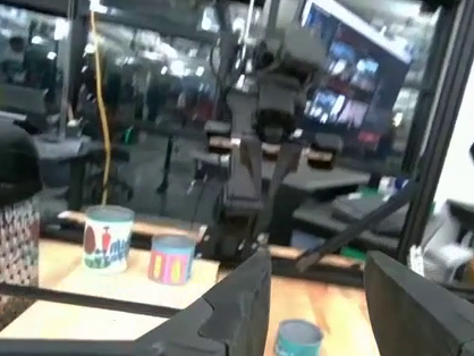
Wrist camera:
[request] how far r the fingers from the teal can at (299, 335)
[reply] Around 427 mm.
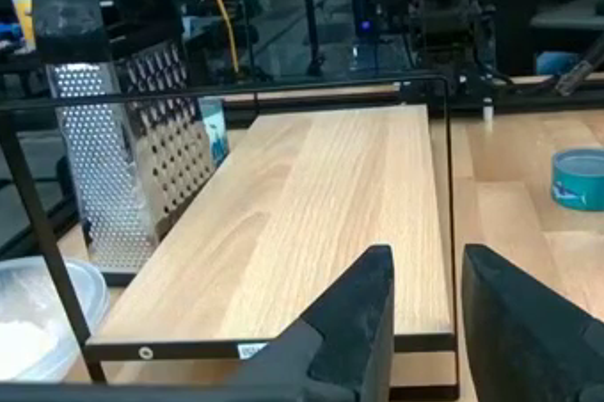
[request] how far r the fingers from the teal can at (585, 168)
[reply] Around 430 mm.
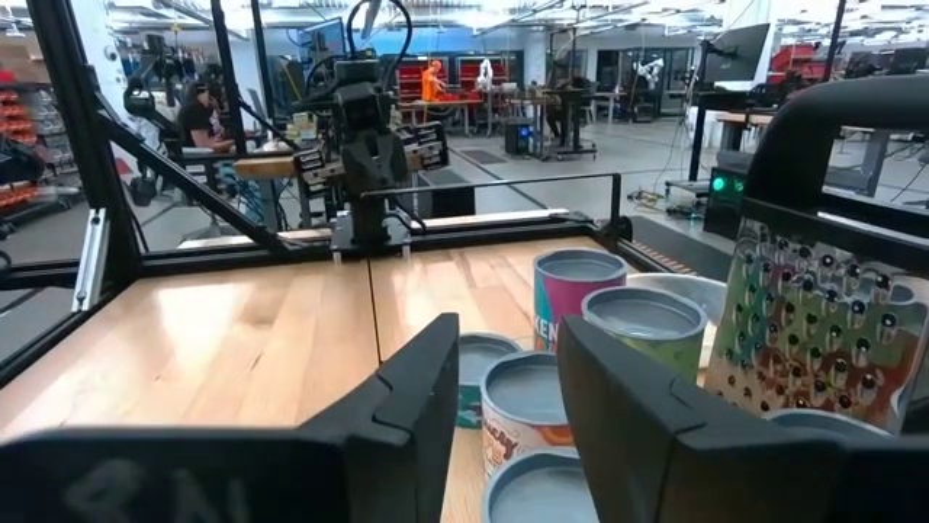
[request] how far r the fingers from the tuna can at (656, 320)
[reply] Around 176 mm.
